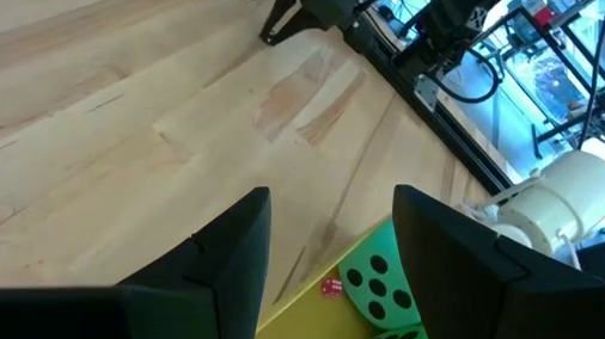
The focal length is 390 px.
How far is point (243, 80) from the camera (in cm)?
43.6
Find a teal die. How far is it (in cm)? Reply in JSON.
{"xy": [376, 287], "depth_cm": 33.7}
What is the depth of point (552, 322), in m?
0.049
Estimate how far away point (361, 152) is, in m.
0.512
